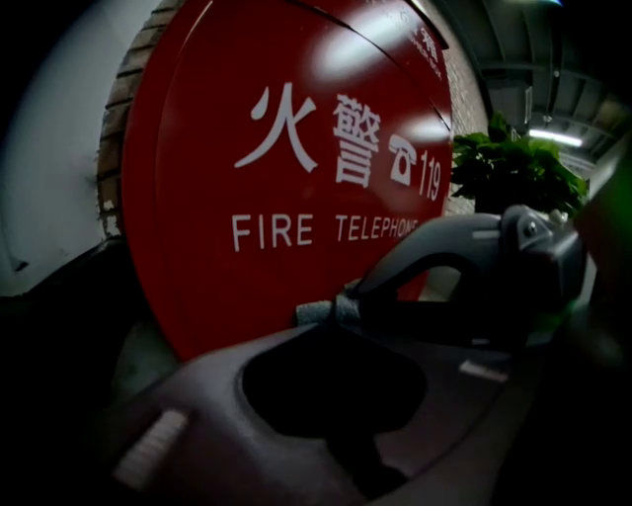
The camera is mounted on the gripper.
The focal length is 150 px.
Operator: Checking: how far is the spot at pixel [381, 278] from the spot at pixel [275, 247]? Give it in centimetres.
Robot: roughly 7.2 centimetres
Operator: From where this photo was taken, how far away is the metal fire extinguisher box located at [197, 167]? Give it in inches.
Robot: The camera is 1.8 inches from the metal fire extinguisher box located at [197, 167].
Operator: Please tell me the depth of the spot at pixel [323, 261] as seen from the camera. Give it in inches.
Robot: Depth: 4.0 inches.
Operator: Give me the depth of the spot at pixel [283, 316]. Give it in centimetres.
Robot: Looks like 9.8 centimetres.
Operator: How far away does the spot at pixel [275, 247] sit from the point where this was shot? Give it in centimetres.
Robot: About 7.9 centimetres from the camera.
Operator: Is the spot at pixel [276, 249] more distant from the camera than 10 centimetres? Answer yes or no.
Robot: no
